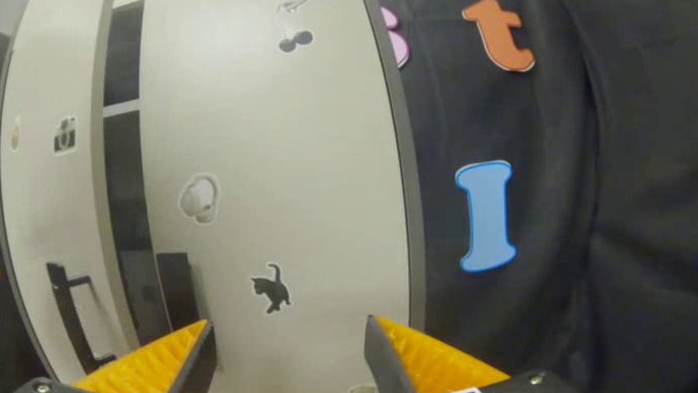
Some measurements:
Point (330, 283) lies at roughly 31 cm from the camera.
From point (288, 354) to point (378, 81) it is 34 cm.
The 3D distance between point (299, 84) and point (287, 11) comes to 10 cm.
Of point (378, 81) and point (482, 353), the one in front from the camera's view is point (378, 81).
